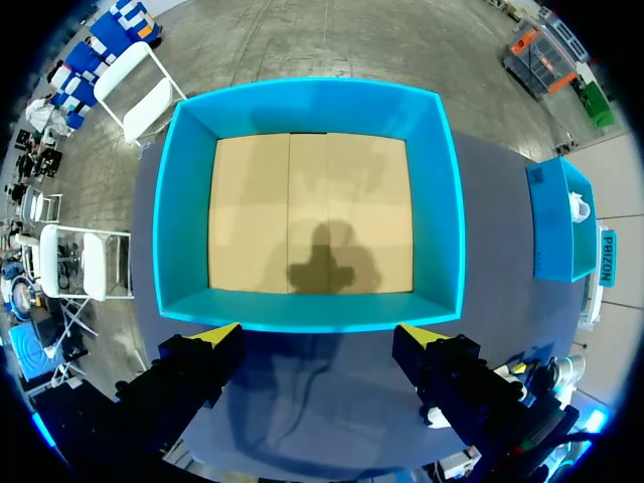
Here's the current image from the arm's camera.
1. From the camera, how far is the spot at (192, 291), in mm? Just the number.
284
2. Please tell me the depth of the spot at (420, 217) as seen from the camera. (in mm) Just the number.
312
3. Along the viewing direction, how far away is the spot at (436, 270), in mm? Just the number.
262
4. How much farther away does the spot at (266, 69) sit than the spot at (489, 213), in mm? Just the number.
925
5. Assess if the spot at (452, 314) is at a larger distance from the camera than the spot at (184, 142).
No.
